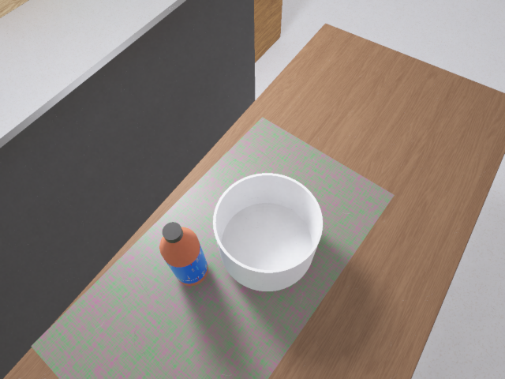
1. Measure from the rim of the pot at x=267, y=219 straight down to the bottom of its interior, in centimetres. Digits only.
11.1
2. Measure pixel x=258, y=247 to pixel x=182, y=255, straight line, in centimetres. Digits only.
19.4
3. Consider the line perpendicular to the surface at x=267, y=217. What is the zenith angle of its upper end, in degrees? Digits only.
0
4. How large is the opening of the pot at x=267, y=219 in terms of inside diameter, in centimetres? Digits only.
18.4
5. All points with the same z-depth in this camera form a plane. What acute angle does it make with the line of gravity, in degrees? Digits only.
60
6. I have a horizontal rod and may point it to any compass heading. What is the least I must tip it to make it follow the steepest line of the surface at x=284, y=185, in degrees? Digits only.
90
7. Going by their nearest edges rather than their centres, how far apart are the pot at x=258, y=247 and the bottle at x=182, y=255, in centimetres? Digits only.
2.9
